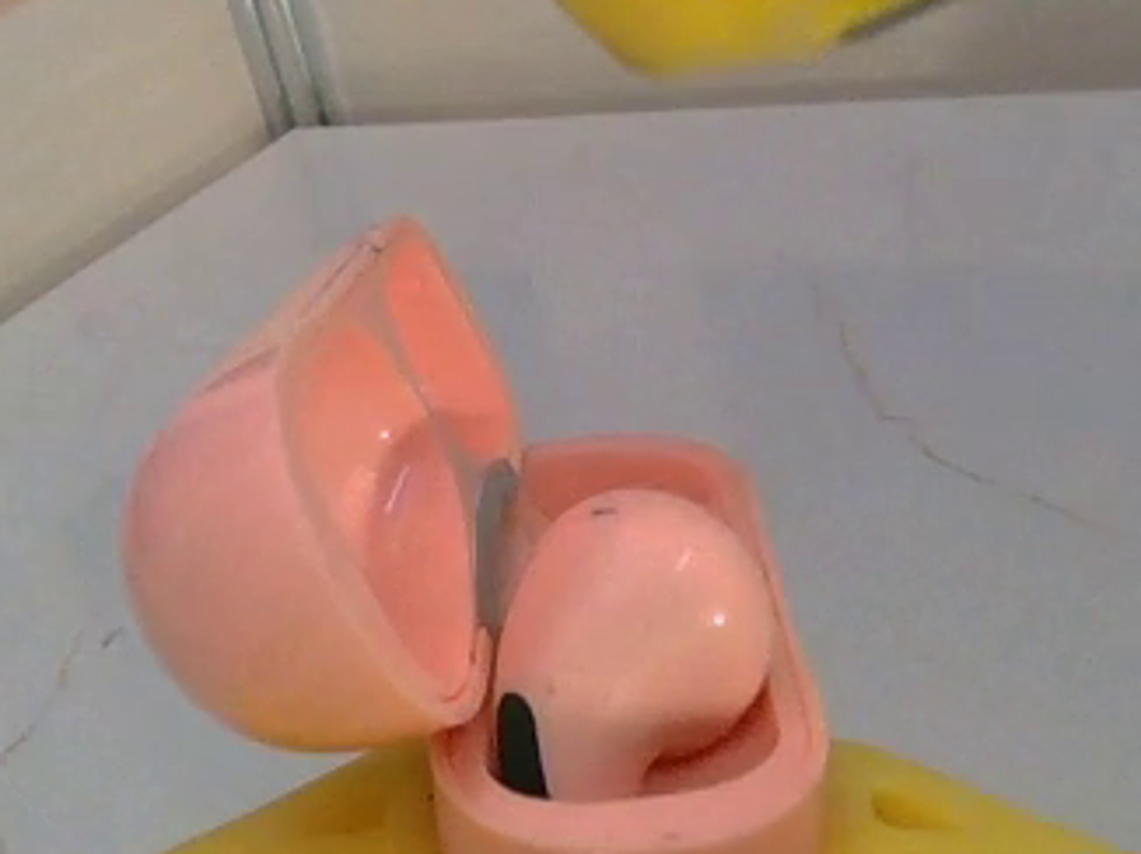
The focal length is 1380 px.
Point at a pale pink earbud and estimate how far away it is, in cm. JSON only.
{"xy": [635, 642], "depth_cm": 7.0}
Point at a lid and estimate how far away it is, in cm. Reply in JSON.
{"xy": [309, 554], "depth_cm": 6.2}
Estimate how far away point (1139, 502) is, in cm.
35.3
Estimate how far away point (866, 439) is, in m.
0.404
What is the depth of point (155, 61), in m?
0.756
